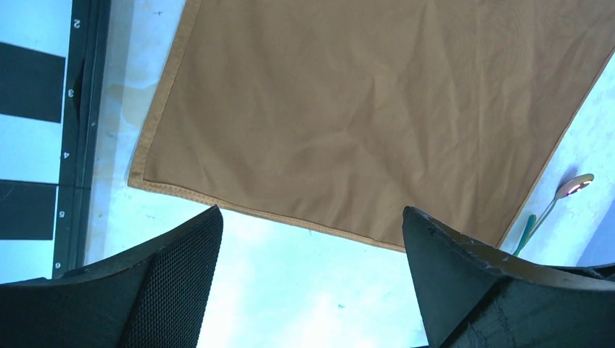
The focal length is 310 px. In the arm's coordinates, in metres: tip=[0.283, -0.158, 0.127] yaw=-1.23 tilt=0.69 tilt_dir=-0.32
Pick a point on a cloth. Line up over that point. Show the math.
Cloth: pixel (344, 110)
Where the gripper would land: (247, 155)
Offset right in the image ≈ 0.086 m
Offset up in the image ≈ 0.029 m
Image right, in the arm's axes = (cos(yaw), sin(yaw)) = (cos(-1.23), sin(-1.23)) = (0.334, -0.942)
Image up, in the arm's axes = (-sin(yaw), cos(yaw)) = (0.942, 0.334)
Move = offset right × image right + offset up × image up = 0.086 × (0.334, -0.942) + 0.029 × (0.942, 0.334) = (0.056, -0.071) m
Target = tip + move = (0.283, -0.158) + (0.056, -0.071) = (0.339, -0.229) m
Distance to move = √(0.056² + (-0.071)²) = 0.090 m
Lined up already (within 0.02 m)? 0.090 ≥ 0.02, so no
